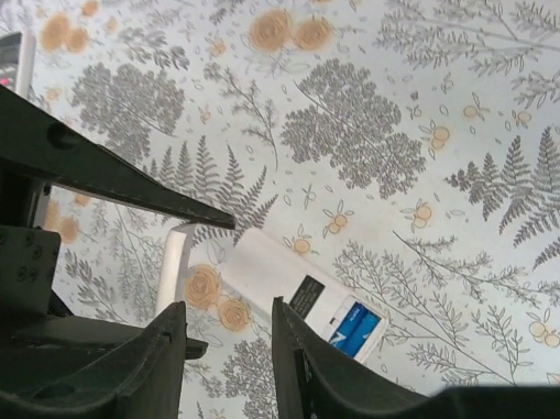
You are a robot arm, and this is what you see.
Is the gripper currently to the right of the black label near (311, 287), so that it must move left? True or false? false
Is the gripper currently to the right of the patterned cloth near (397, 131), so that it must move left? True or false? false
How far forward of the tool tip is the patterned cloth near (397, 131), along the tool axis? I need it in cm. Roughly 20.5 cm ahead of the tips.
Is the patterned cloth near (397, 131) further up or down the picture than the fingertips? In the picture, the patterned cloth near (397, 131) appears further up.
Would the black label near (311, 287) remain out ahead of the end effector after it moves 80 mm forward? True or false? true
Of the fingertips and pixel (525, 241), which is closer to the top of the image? Pixel (525, 241) is nearer the top of the image than the fingertips.
